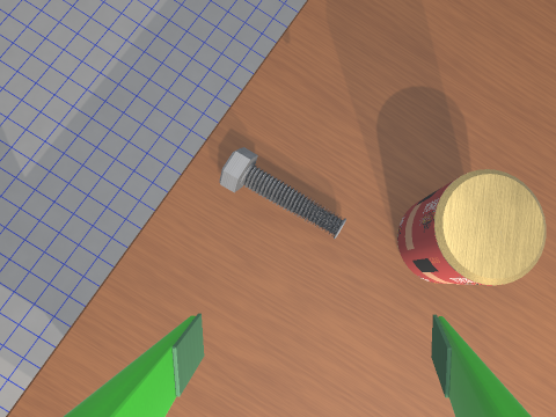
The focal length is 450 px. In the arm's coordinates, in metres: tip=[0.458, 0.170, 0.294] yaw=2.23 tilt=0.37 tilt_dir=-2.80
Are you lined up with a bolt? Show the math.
Bolt: pixel (275, 190)
Where the gripper would land: (302, 300)
Error right in the image ~ -0.023 m
Error up in the image ~ 0.086 m
Image right, in the arm's axes = (cos(yaw), sin(yaw)) = (cos(2.23), sin(2.23)) = (-0.612, 0.790)
Image up, in the arm's axes = (-sin(yaw), cos(yaw)) = (-0.790, -0.612)
Move = error right * image right + error up * image up = -0.023 * (-0.612, 0.790) + 0.086 * (-0.790, -0.612) = (-0.054, -0.071) m
Target = tip + move = (0.458, 0.170) + (-0.054, -0.071) = (0.404, 0.099) m
Distance to move = sqrt((-0.054)**2 + (-0.071)**2) = 0.089 m
Lined up (within 0.02 m)? 0.089 >= 0.02, so no
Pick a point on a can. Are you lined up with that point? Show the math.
Can: pixel (474, 231)
Where the gripper would land: (302, 300)
Error right in the image ~ 0.104 m
Error up in the image ~ 0.047 m
Image right, in the arm's axes = (cos(yaw), sin(yaw)) = (cos(2.23), sin(2.23)) = (-0.612, 0.790)
Image up, in the arm's axes = (-sin(yaw), cos(yaw)) = (-0.790, -0.612)
Move = error right * image right + error up * image up = 0.104 * (-0.612, 0.790) + 0.047 * (-0.790, -0.612) = (-0.101, 0.053) m
Target = tip + move = (0.458, 0.170) + (-0.101, 0.053) = (0.357, 0.223) m
Distance to move = sqrt((-0.101)**2 + 0.053**2) = 0.114 m
Lined up (within 0.02 m)? 0.114 >= 0.02, so no
